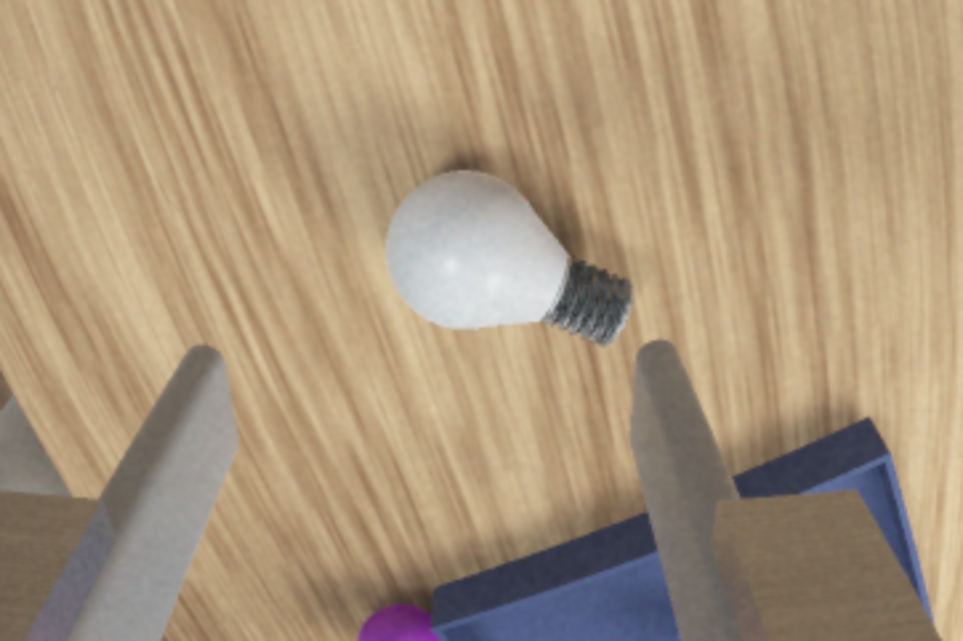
<question>How far to go forward till I'm level with the bulb at (496,261)? Roughly is fine.</question>
<answer>approx. 0.11 m</answer>
<question>How far to go forward till I'm level with the point at (17,142)? Roughly is fine.</question>
<answer>approx. 0.17 m</answer>
<question>How far to go forward till I'm level with the tray at (621,629)? Roughly is fine.</question>
<answer>approx. 0.17 m</answer>
<question>How far to go forward till I'm level with the point at (610,299)? Roughly is fine.</question>
<answer>approx. 0.13 m</answer>
<question>Gripper vs the tray at (621,629) in the camera picture: move up or move down to point straight at it?</question>
<answer>down</answer>
